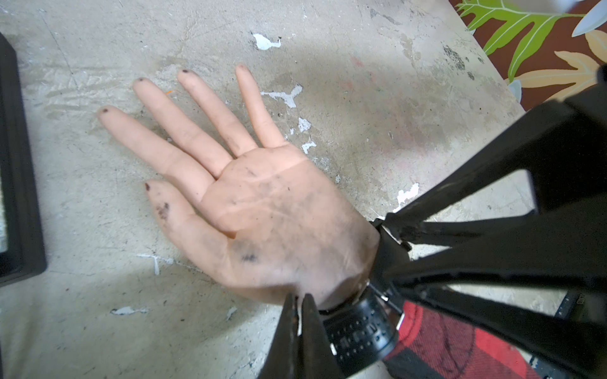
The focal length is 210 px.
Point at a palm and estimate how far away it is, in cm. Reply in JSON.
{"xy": [281, 237], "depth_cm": 10.8}
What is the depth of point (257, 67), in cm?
21.0
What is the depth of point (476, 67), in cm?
43.3
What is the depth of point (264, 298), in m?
0.100
